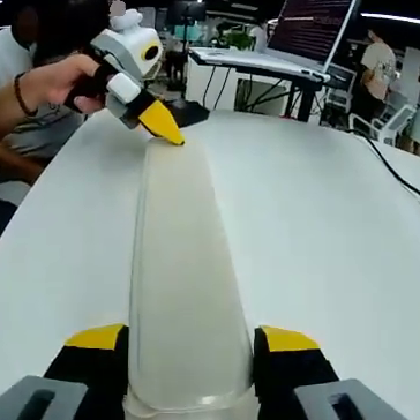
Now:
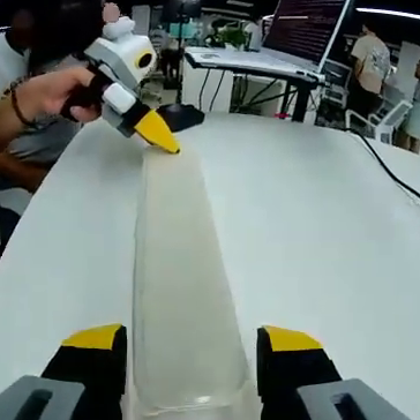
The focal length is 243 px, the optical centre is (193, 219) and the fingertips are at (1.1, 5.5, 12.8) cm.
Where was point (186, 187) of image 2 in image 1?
[190, 177]
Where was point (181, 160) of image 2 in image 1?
[186, 153]
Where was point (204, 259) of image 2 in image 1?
[209, 251]
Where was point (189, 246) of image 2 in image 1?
[194, 241]
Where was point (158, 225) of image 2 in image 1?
[160, 215]
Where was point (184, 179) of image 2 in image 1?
[189, 172]
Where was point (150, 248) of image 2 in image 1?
[152, 242]
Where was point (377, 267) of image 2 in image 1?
[385, 267]
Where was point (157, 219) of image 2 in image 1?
[159, 209]
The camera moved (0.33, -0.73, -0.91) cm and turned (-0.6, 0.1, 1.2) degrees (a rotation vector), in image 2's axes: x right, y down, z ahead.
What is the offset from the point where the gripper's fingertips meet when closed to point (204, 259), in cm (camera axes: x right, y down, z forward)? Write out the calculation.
Same point in image 1: (209, 251)
Lens distortion: small
Without the rotation = (209, 251) rotated by (0.6, -0.1, -1.2) degrees = (209, 248)
Disparity in y = 248 − 259 = -11 px
Pixels from centre = 248 − 219 = 29 px
Depth = (focal length × move down − pixels from centre × move ahead) / disparity = (243 × (-0.73) − 29 × (-0.91)) / (-11) = (-177.39 − (-26.39)) / (-11) = -151 / (-11) = 13.7 cm
Right of the camera = (x − centre x) × depth / focal length = (204 − 193) × 13.7 / 243 = 0.6 cm
Down from the camera = (y − centre y) × depth / focal length = (259 − 219) × 13.7 / 243 = 2.3 cm
From the fingertips = (right, down, depth) − fingertips = (0.6, 2.3, 13.7) − (1.1, 5.5, 12.8) = (-0.5, -3.2, 0.9) cm
Would the fingertips close on that exact spot? no
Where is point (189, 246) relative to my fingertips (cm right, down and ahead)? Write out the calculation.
Same point in image 1: (194, 241)
Lens distortion: too large to triangulate
Depth ≈ 15.0 cm
Right of the camera = (x − centre x) × depth / focal length = (189 − 193) × 15.0 / 243 = -0.2 cm
Down from the camera = (y − centre y) × depth / focal length = (246 − 219) × 15.0 / 243 = 1.7 cm
From the fingertips = (right, down, depth) − fingertips = (-0.2, 1.7, 15.0) − (1.1, 5.5, 12.8) = (-1.3, -3.8, 2.2) cm
Would the fingertips close on that exact spot? no
